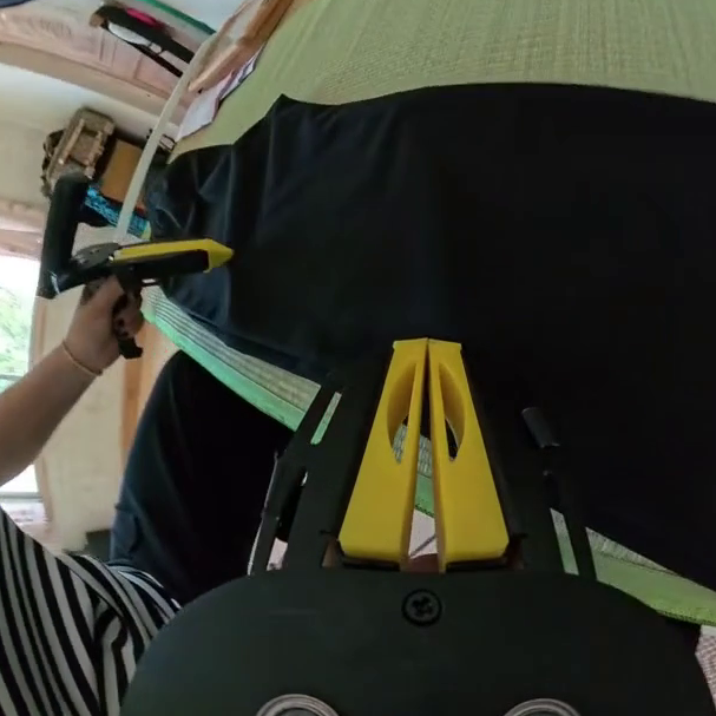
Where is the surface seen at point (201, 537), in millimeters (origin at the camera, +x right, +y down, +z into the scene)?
(-189, 203, 335)

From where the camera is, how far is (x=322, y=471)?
7.6 cm

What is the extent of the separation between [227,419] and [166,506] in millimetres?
131

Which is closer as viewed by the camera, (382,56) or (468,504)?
(468,504)

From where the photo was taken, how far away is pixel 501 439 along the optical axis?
0.248ft

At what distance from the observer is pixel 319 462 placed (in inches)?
3.06

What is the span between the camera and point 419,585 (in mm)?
47

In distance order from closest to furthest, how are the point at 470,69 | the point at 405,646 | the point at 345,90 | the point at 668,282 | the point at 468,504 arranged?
the point at 405,646
the point at 468,504
the point at 668,282
the point at 470,69
the point at 345,90

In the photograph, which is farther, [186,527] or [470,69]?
[186,527]

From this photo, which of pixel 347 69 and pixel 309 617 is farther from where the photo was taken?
pixel 347 69

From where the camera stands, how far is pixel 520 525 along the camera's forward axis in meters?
0.06

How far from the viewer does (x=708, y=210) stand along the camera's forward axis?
0.08 metres

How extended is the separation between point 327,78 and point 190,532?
544 mm

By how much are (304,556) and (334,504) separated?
0.01m

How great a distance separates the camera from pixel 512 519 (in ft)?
0.19

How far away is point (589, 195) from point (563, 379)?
0.306ft

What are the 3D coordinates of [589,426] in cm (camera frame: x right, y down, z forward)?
(9.8, 3.1, 11.7)

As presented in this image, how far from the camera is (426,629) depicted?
0.133ft

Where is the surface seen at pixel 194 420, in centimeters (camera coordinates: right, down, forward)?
(-21.3, 7.9, 40.2)

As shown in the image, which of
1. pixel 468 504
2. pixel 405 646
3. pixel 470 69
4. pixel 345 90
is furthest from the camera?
pixel 345 90

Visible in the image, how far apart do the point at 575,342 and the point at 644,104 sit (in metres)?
0.15

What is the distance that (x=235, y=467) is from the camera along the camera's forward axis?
39.1 cm

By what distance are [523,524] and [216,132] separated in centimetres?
75.9
